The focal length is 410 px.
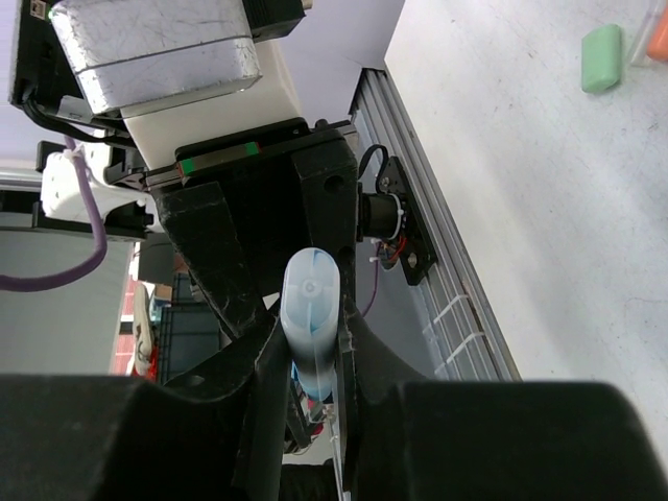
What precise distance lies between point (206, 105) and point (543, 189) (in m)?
0.31

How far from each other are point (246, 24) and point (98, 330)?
3.19 metres

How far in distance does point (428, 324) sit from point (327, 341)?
0.43 m

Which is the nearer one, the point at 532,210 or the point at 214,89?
the point at 214,89

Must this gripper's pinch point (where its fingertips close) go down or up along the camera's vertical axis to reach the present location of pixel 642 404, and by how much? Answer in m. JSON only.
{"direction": "down", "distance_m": 0.079}

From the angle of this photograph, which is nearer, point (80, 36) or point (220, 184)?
point (80, 36)

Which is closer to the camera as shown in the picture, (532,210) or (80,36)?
(80,36)

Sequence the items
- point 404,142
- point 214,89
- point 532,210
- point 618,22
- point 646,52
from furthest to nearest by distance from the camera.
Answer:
1. point 404,142
2. point 532,210
3. point 618,22
4. point 646,52
5. point 214,89

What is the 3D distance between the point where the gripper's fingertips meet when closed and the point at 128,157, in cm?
20.6

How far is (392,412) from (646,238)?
0.991 feet

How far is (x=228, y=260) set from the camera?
0.496 feet

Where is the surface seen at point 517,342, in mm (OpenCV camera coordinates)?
(167, 78, 370)

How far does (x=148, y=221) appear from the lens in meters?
0.48

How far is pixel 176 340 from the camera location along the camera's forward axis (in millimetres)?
2322

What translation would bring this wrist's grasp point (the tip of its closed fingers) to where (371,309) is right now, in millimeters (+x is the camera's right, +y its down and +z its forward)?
(70, 74, 555)

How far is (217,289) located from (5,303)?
334.3 cm

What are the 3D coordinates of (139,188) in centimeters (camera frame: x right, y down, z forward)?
(-14.6, -5.1, 30.5)

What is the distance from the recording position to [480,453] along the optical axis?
0.101 ft

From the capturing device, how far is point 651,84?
0.859 feet

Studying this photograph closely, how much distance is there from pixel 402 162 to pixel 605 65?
342 millimetres

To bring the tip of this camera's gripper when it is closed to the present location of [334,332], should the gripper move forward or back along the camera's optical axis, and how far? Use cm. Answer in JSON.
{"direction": "back", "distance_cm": 4.1}

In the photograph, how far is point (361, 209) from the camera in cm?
54.8

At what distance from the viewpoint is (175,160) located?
14.4 centimetres

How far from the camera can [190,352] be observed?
7.581ft

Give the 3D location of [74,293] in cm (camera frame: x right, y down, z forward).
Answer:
(-182.4, 26.1, 284.5)

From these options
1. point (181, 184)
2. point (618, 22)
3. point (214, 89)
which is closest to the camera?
point (214, 89)

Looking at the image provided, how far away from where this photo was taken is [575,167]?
0.32m
